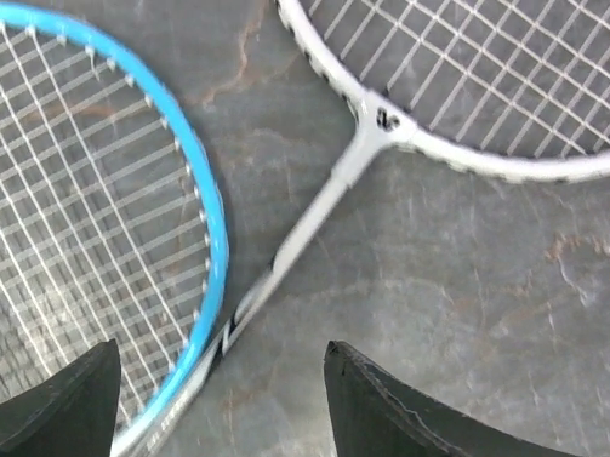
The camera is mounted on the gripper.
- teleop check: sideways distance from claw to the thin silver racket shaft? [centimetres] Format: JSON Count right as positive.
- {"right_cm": 5}
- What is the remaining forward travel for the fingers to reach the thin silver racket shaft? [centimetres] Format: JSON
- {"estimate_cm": 7}
